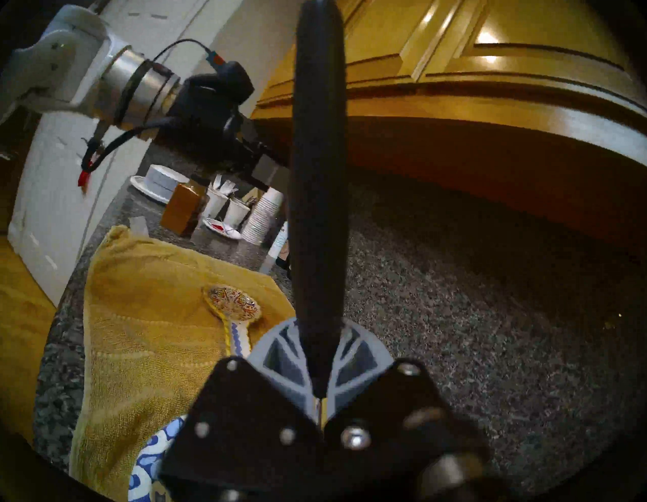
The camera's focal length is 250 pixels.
Prompt: Camera-to-blue-and-white paper bowl located at (x=147, y=456) range in centimetres?
Response: Around 12.1 centimeters

Prompt: Report the point-to-point distance between pixel (x=530, y=272) and pixel (x=291, y=302). In centimetres, please.
Response: Around 53.9 centimeters

Prompt: Find the difference in distance from the camera, pixel (x=530, y=272) versus the black utensil handle located at (x=317, y=176). In centimetres, please.
Response: Around 36.7 centimeters

Prompt: Can you tell me whether pixel (x=385, y=397) or pixel (x=291, y=302) is closer to the camera?
Response: Pixel (x=385, y=397)

Prompt: Depth to pixel (x=457, y=71), please. In centimetres, please.
Response: Around 33.3 centimeters

Prompt: Tell me the distance from the viewpoint to pixel (x=133, y=388). In centimetres, please.
Response: Around 19.3 centimeters

Prompt: Along the viewing direction, how far away is pixel (x=229, y=218) in centimetres?
Response: Around 99.7 centimeters

Prompt: Is pixel (x=453, y=320) more distant from the camera than 90 centimeters?
Response: No

